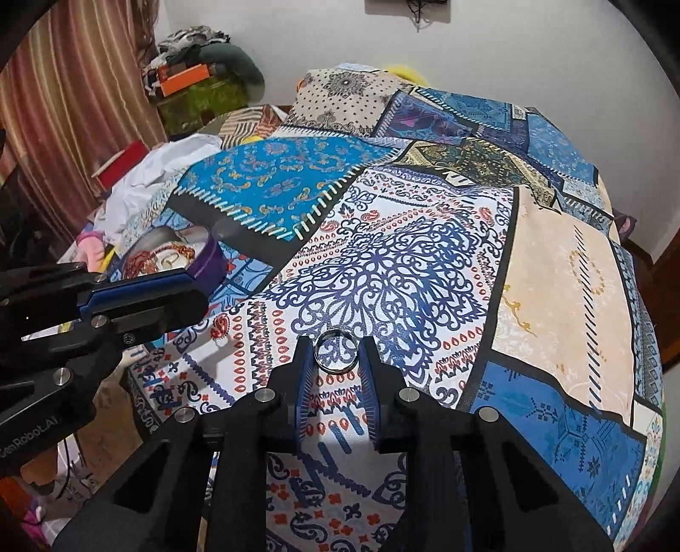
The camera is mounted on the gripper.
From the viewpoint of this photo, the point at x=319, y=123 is 48.7 centimeters away.
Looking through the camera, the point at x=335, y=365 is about 12.2 centimeters away.
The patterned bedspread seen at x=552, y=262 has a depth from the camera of 16.6 centimeters.
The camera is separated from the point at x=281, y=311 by 14.1 centimeters.
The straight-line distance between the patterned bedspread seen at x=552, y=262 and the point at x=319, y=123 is 50.2 centimeters.
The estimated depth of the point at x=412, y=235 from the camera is 16.3 centimeters.
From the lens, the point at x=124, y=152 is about 78.2 centimeters away.
